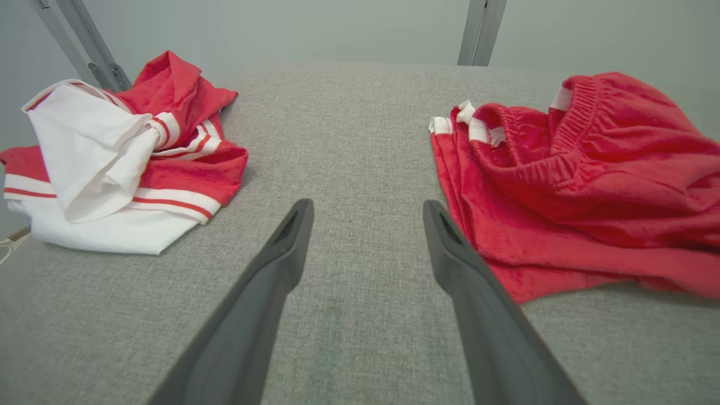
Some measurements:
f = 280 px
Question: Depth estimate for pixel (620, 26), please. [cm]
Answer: Estimated at 53.8 cm.

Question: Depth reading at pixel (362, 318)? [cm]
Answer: Approximately 13.9 cm.

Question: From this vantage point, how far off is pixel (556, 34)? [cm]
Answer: 56.9 cm, roughly.

